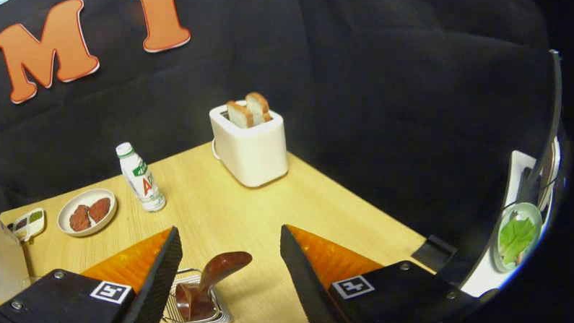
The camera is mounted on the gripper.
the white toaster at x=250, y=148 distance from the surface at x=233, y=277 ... 11.1 inches
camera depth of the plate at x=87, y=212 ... 17.9 inches
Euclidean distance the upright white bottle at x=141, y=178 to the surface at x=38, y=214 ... 19.8 inches
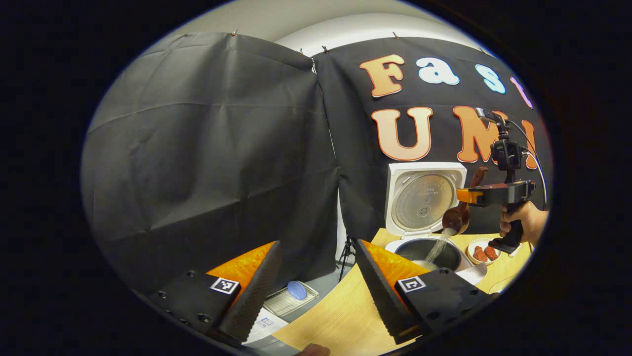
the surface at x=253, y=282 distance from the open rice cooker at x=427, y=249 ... 20.5 inches
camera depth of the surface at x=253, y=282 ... 2.9 inches
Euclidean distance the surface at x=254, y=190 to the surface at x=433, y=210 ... 24.3 inches
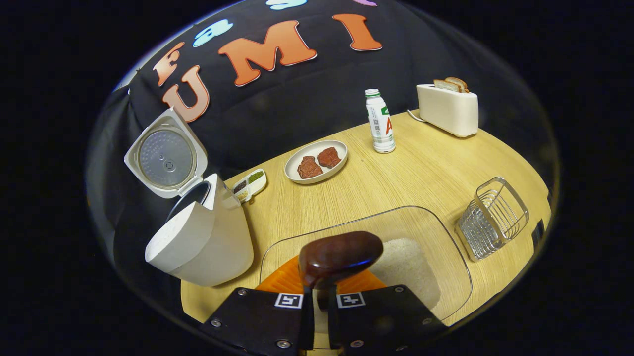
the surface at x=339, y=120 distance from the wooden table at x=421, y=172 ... 19.1 inches
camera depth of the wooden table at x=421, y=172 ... 12.3 inches
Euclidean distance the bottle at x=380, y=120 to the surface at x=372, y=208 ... 9.5 inches
